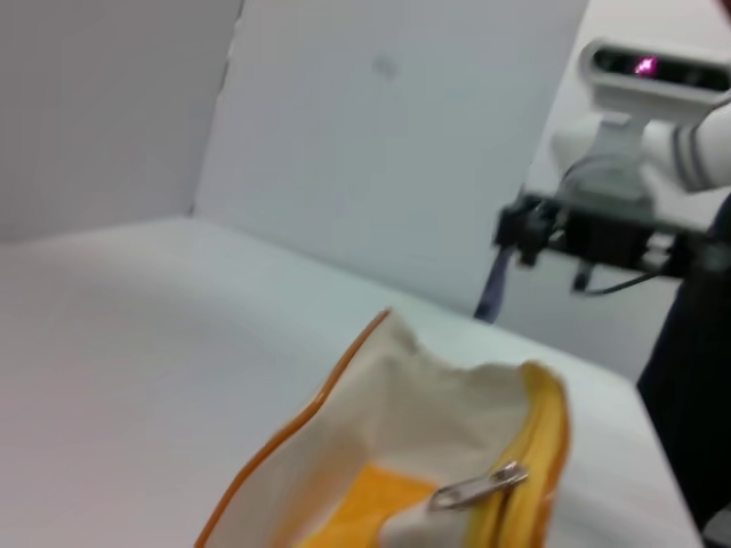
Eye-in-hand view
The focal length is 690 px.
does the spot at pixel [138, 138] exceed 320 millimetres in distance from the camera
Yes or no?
yes
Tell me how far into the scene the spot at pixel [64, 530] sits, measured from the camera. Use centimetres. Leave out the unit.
31.6
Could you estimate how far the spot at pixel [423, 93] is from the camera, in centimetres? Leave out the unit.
87.0
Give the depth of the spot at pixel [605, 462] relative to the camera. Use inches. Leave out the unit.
22.5
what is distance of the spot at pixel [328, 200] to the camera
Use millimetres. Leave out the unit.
921
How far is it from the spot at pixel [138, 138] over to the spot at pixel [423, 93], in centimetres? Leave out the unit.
34.6
